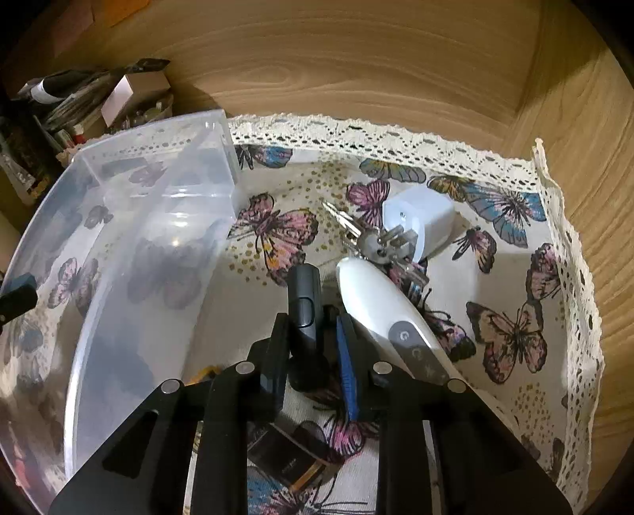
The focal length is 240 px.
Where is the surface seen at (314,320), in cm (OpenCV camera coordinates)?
(0.2, 2.6, 11.1)

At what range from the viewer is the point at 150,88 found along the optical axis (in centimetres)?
19.2

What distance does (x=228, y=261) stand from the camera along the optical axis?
149 millimetres

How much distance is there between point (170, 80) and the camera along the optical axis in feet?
0.71

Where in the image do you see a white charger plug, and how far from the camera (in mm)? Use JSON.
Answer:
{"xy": [420, 222], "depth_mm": 121}

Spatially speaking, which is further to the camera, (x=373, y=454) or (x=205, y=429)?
(x=373, y=454)

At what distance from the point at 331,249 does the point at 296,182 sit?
6.5cm

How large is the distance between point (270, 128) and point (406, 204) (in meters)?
0.14

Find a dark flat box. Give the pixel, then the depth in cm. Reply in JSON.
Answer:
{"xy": [293, 456], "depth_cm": 8.8}

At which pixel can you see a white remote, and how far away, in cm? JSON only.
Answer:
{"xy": [388, 317], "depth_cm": 11.1}

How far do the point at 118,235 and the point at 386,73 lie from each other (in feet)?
1.00

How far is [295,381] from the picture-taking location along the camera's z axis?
0.352 feet

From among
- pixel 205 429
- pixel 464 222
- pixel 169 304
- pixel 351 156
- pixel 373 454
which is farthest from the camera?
pixel 351 156

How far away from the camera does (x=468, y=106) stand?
18.8 centimetres

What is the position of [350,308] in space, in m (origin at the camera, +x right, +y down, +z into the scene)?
(0.020, 0.023, 0.121)

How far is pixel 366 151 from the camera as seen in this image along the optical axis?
0.623 feet

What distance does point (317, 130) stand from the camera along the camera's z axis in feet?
0.63

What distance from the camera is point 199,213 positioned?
0.17 m

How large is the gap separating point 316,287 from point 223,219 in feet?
0.30

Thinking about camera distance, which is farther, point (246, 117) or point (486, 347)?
point (246, 117)
